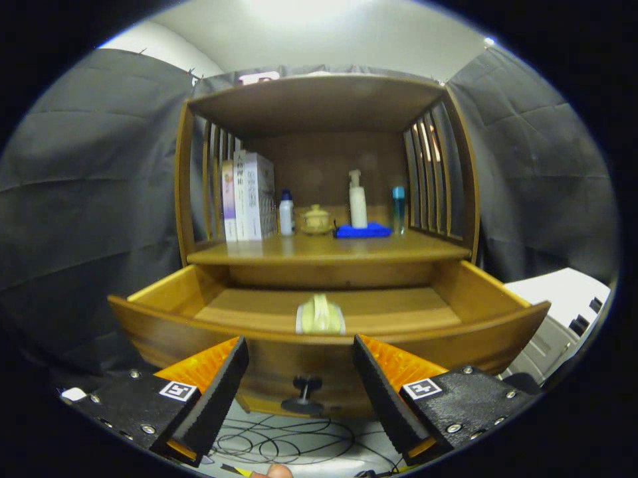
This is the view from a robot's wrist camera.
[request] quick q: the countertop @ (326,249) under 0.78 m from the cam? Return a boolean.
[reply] True
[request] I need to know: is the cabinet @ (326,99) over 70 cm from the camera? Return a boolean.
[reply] False
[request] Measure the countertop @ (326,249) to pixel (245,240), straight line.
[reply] Roughly 22.9 cm.
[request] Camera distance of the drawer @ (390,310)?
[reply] Roughly 36.4 cm.
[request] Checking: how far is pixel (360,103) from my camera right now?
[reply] Roughly 40.6 cm.
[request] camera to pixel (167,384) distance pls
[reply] Roughly 5.4 cm.
